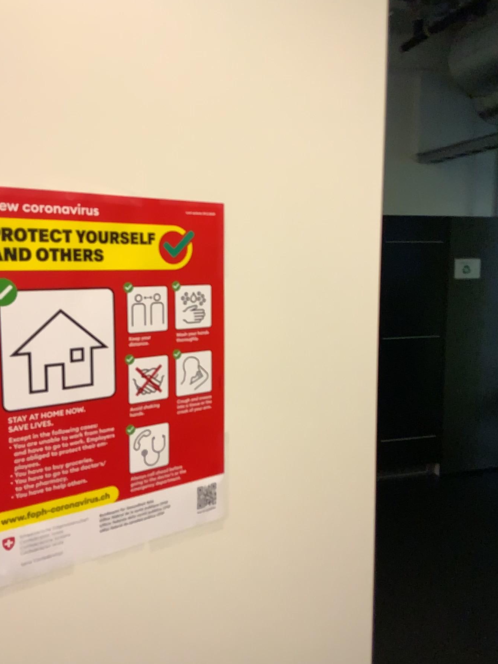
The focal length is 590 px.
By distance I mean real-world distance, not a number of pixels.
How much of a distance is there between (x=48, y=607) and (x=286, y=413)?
39 centimetres

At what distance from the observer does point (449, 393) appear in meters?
4.39

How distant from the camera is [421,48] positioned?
381 cm

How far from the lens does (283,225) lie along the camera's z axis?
32.2 inches

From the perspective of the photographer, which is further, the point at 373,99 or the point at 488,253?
the point at 488,253

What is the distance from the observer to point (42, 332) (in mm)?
636

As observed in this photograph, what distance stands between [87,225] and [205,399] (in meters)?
0.26

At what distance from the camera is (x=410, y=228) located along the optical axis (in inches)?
162

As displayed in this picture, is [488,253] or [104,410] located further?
[488,253]

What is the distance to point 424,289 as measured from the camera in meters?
4.17

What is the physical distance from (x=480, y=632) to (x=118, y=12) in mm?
2721

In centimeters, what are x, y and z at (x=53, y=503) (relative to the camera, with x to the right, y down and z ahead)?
(-22, 19, 66)

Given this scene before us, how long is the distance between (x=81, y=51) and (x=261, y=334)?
0.41m

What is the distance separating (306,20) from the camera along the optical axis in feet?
2.63

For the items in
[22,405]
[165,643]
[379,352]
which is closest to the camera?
[22,405]

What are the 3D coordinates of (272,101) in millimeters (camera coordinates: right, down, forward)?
(31, -305, 781)

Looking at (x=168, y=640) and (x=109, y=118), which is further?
(x=168, y=640)

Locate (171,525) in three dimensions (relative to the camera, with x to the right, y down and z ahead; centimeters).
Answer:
(-10, 25, 76)

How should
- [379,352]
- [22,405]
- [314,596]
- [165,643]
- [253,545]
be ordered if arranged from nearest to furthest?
1. [22,405]
2. [165,643]
3. [253,545]
4. [314,596]
5. [379,352]

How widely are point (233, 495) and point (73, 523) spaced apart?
22cm

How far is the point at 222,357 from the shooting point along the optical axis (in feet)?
2.55

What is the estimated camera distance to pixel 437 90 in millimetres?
4685

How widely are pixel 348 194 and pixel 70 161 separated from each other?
1.39 feet
